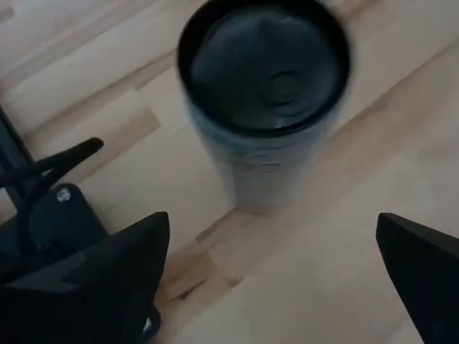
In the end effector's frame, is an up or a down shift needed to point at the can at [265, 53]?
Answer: Up.
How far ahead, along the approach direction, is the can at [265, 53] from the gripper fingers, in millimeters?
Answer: 7 mm.
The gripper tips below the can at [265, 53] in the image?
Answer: Yes.
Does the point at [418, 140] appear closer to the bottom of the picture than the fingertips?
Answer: No.
